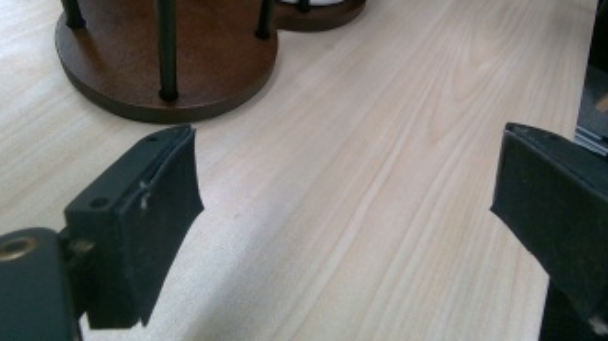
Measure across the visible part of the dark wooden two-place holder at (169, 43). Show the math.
Real span ~ 16.5 cm
Edge pixels: (65, 11), (360, 11)
Span in the image = 360 - 65 = 295 px
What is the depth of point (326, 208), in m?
0.17
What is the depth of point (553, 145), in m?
0.08
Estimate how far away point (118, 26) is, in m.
0.20
